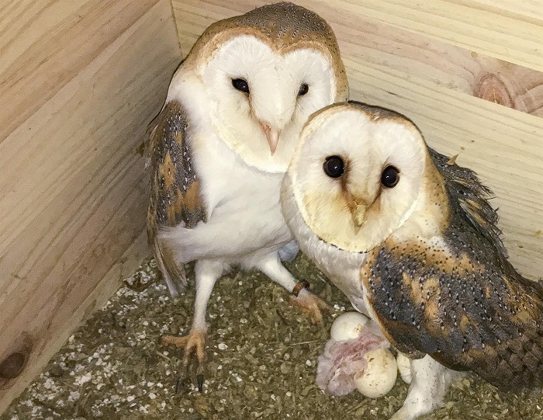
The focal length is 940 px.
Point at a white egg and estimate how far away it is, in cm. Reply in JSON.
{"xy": [378, 373], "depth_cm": 59.7}
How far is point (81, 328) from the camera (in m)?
0.658
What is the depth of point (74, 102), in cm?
55.8
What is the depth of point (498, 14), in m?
0.487
